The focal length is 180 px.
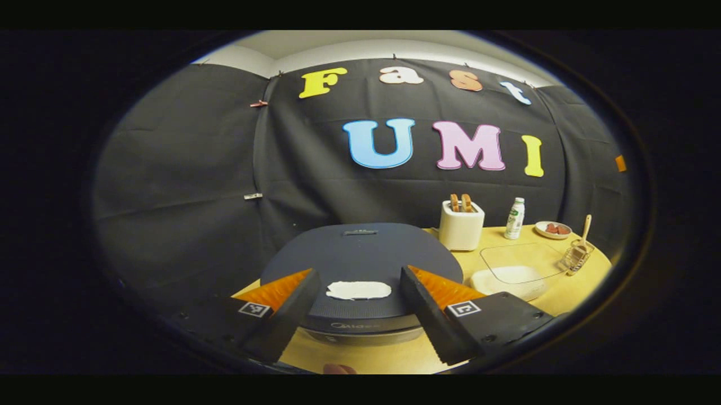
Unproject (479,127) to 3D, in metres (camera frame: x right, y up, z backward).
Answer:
(0.569, 0.419, -0.649)

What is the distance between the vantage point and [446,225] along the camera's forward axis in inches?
20.13

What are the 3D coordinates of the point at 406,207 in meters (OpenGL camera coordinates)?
(0.220, -0.020, -0.838)

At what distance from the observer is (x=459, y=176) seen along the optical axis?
74.6cm

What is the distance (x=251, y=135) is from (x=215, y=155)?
26.8 centimetres

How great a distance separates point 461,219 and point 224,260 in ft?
3.687

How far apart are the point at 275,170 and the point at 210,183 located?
378 mm

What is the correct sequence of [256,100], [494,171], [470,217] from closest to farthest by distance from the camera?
1. [470,217]
2. [494,171]
3. [256,100]

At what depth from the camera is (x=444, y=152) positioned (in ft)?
2.401

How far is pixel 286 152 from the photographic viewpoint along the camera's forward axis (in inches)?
33.93

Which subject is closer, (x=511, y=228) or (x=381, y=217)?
(x=511, y=228)

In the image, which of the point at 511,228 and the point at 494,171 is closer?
the point at 511,228

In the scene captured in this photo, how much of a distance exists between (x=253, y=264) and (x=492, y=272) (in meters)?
1.169

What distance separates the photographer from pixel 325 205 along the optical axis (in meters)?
0.912

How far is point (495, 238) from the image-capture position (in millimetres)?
543

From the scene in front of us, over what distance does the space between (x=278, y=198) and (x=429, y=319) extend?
1001 millimetres

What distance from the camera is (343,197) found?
862mm

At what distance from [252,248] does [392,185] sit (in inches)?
35.58

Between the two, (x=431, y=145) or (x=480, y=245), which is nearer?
(x=480, y=245)

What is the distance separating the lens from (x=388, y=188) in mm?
829

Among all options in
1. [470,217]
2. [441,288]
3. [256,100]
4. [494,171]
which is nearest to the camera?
[441,288]

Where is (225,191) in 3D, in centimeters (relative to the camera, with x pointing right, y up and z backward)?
(-71.7, 7.6, -75.3)

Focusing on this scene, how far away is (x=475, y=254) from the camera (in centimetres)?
45.7
